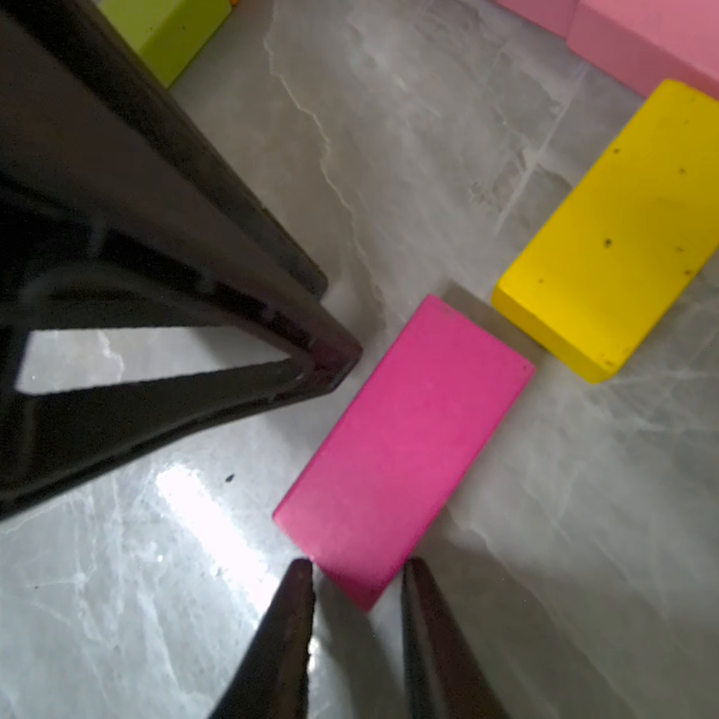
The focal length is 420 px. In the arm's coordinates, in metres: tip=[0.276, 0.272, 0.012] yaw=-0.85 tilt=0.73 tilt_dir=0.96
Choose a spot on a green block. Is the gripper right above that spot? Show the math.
Green block: at (165, 18)
Where the gripper would land: (359, 584)
Gap right in the picture ≈ -0.062 m
Gap up in the picture ≈ 0.151 m
Picture right, in the arm's axes = (cos(yaw), sin(yaw)) = (cos(-0.85), sin(-0.85)) = (0.660, -0.751)
Picture up, in the arm's axes = (-sin(yaw), cos(yaw)) = (0.751, 0.660)
Move = gap right * picture right + gap up * picture up = -0.062 * (0.660, -0.751) + 0.151 * (0.751, 0.660) = (0.072, 0.146) m
New position = tip + move = (0.276, 0.272) + (0.072, 0.146) = (0.348, 0.418) m
Distance to move = sqrt(0.072^2 + 0.146^2) = 0.163 m
Lined up (within 0.02 m)? 0.163 >= 0.02, so no
